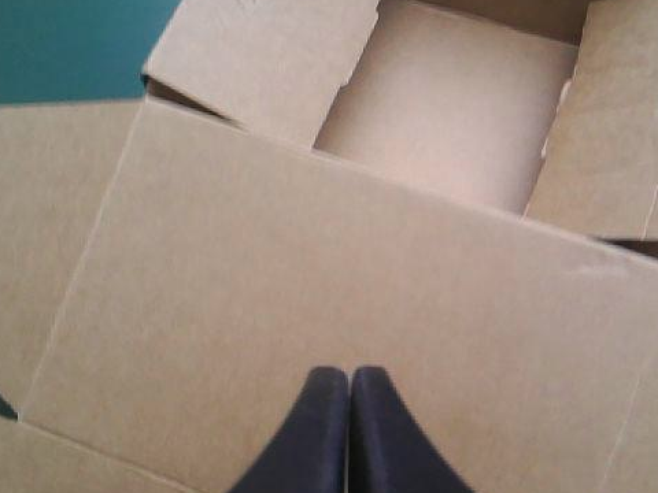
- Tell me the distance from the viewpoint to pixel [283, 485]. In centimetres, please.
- 8.1 cm
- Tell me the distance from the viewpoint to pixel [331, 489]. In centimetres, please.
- 8.2 cm
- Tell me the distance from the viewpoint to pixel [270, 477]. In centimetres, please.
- 8.3 cm
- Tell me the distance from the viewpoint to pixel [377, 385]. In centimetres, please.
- 10.9 cm
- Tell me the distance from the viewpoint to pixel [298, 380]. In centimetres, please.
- 22.7 cm
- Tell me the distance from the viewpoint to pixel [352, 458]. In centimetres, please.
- 10.1 cm
